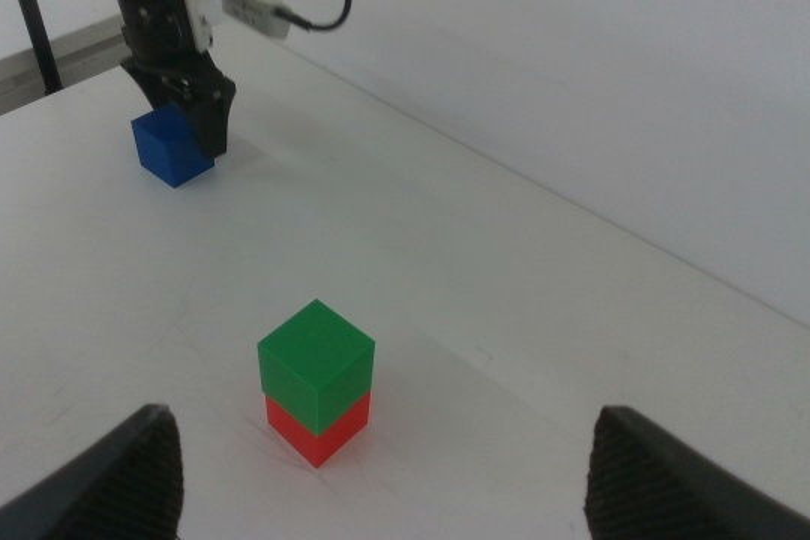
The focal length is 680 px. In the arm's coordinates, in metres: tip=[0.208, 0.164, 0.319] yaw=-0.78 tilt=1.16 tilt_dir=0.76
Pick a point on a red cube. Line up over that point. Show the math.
Red cube: at (339, 431)
Where the gripper would land: below the image
Error right in the image: about 0.001 m
Error up in the image: about 0.190 m
Image right, in the arm's axes = (cos(yaw), sin(yaw)) = (cos(-0.78), sin(-0.78)) = (0.711, -0.703)
Image up, in the arm's axes = (-sin(yaw), cos(yaw)) = (0.703, 0.711)
Move = error right * image right + error up * image up = 0.001 * (0.711, -0.703) + 0.190 * (0.703, 0.711) = (0.134, 0.134) m
Goal = tip + move = (0.208, 0.164) + (0.134, 0.134) = (0.342, 0.298) m
Length of the move = sqrt(0.134^2 + 0.134^2) = 0.190 m
Lined up already (within 0.02 m)? 0.190 >= 0.02, so no
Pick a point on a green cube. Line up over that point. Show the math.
Green cube: at (314, 360)
Where the gripper would land: below the image
Error right in the image: about -0.018 m
Error up in the image: about 0.186 m
Image right, in the arm's axes = (cos(yaw), sin(yaw)) = (cos(-0.78), sin(-0.78)) = (0.711, -0.703)
Image up, in the arm's axes = (-sin(yaw), cos(yaw)) = (0.703, 0.711)
Move = error right * image right + error up * image up = -0.018 * (0.711, -0.703) + 0.186 * (0.703, 0.711) = (0.118, 0.145) m
Goal = tip + move = (0.208, 0.164) + (0.118, 0.145) = (0.326, 0.309) m
Length of the move = sqrt(0.118^2 + 0.145^2) = 0.187 m
Lined up already (within 0.02 m)? 0.187 >= 0.02, so no
